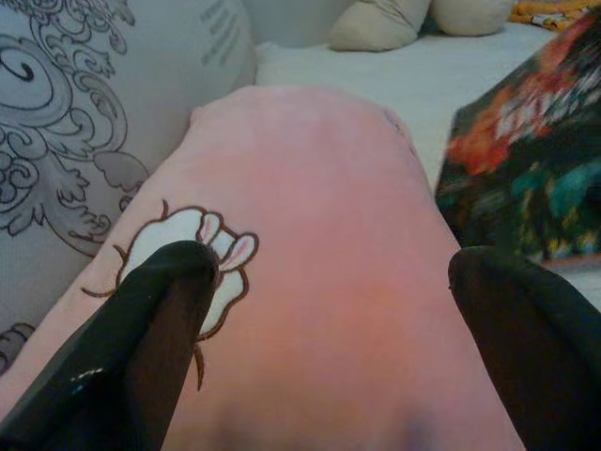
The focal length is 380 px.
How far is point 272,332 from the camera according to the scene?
6.57 inches

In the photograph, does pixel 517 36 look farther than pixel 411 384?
Yes

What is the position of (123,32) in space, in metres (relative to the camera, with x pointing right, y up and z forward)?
(-0.163, 0.177, 0.344)

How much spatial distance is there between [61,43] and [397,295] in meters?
0.288

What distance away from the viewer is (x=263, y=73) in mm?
883

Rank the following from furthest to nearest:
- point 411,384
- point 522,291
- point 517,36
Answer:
point 517,36, point 411,384, point 522,291

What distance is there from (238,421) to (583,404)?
0.126m

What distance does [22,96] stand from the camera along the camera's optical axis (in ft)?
0.765

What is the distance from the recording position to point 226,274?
18.8cm

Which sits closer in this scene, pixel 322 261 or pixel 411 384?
pixel 411 384

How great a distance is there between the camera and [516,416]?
0.077m

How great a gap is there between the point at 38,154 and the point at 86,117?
55mm

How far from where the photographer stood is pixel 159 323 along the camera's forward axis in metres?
0.068

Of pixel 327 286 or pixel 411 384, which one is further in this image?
pixel 327 286

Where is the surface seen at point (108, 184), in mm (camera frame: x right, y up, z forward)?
(-143, 31, 279)

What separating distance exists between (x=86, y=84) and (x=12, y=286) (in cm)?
15.9

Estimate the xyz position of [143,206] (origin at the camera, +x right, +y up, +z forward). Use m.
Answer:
(-0.097, 0.013, 0.232)

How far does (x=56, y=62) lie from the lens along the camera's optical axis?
26.4cm

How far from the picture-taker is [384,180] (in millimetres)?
250

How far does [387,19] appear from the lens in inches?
37.02

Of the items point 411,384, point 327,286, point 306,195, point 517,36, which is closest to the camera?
point 411,384

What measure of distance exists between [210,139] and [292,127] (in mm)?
62

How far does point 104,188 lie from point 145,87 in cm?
12.7
